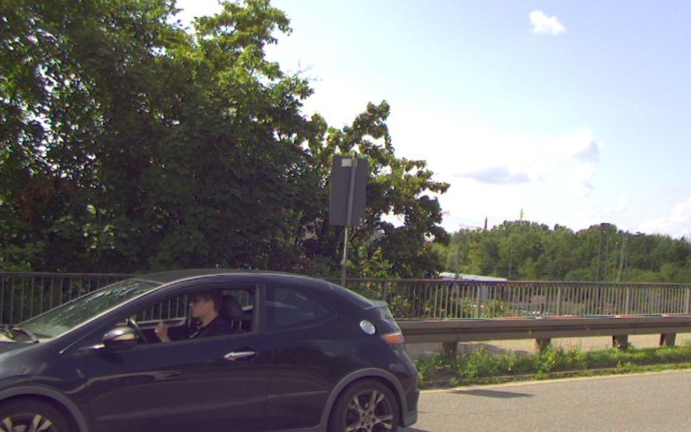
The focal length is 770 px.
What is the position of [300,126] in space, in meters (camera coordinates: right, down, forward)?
(-0.80, -1.50, 13.54)

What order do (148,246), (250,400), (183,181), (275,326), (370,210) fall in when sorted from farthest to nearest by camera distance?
1. (370,210)
2. (183,181)
3. (148,246)
4. (275,326)
5. (250,400)

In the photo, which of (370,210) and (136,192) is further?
(370,210)

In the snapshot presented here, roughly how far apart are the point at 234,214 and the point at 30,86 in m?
4.85

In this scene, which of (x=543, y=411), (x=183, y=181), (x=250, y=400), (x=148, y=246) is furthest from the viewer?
(x=183, y=181)

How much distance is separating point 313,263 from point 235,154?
331 centimetres

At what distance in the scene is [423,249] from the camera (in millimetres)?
17785

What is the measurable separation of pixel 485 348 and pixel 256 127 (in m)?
5.32

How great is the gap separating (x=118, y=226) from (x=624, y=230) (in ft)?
145

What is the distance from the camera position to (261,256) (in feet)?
58.7

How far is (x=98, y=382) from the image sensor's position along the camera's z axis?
4.87 m

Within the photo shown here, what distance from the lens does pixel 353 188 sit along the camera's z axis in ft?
34.7

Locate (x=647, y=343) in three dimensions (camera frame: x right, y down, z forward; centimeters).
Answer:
(529, 218, 1391)

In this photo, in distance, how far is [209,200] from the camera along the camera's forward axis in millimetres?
13287

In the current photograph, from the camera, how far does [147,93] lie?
13002mm

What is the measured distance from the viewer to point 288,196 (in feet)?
43.3

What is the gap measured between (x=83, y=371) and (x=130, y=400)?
23.8 inches

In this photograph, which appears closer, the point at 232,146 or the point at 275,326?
the point at 275,326

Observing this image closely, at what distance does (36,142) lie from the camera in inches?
576

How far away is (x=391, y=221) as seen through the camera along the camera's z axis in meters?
20.3

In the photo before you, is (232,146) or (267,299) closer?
(267,299)

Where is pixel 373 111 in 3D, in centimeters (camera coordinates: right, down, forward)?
(64, -243, 1897)

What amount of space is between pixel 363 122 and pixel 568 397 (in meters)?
10.7
